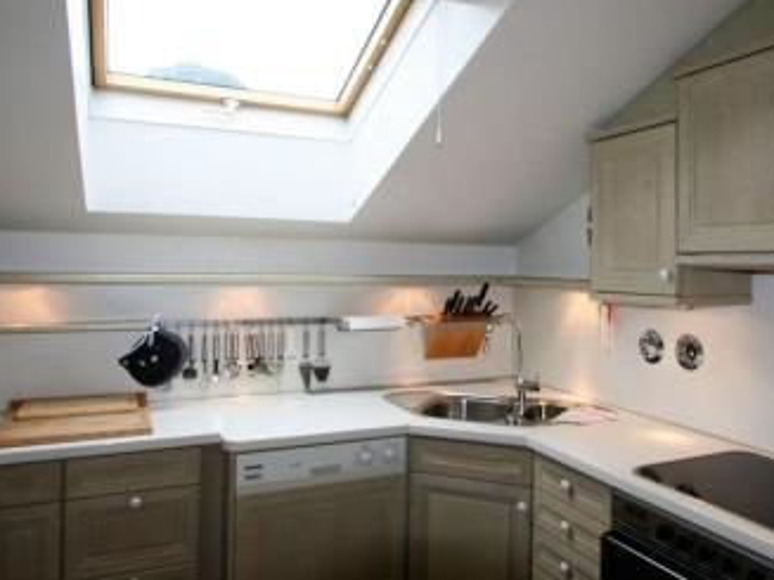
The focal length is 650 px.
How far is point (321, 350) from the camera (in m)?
2.865
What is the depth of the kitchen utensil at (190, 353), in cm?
266.4
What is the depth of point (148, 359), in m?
2.549
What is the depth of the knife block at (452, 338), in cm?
309.2
